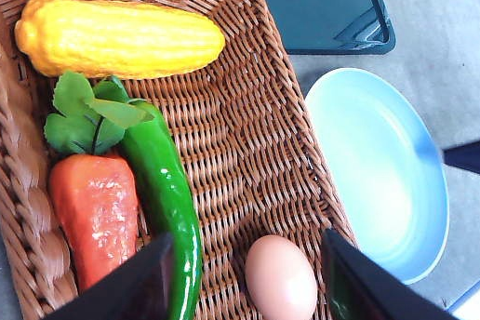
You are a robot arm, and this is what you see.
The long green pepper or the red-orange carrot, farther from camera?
the long green pepper

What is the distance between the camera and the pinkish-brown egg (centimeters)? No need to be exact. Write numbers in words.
twenty-six centimetres

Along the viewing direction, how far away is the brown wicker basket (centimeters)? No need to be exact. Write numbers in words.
thirty-one centimetres

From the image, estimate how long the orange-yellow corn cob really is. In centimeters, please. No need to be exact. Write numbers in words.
thirteen centimetres

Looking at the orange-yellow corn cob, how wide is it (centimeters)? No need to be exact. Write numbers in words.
four centimetres

